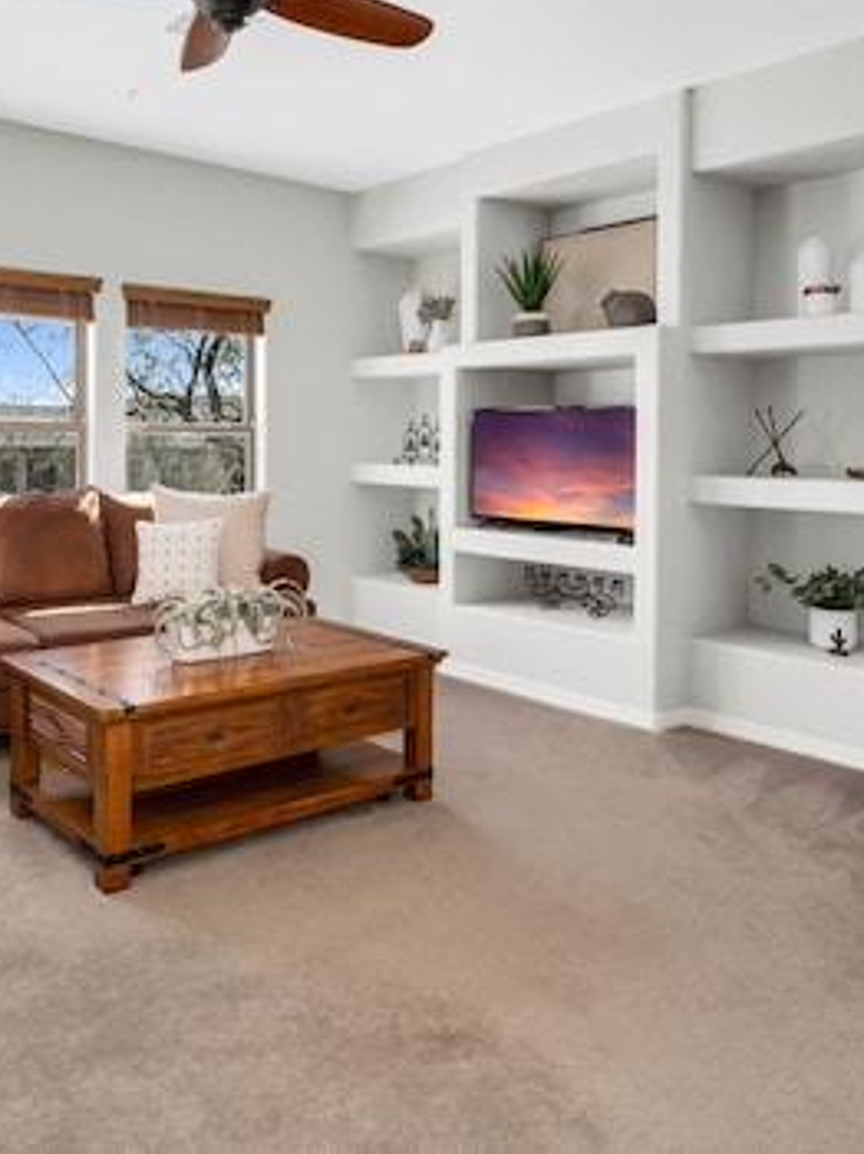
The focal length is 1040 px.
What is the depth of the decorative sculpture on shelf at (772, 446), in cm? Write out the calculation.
Endpoints: (770, 404), (762, 475)
Actual size ≈ 31.8 cm
Size in pixels = √((770 - 762)² + (475 - 404)²) = 71 px
Depth = focal length × actual size / size in pixels = 1040 × 31.8 / 71 = 465.8 cm
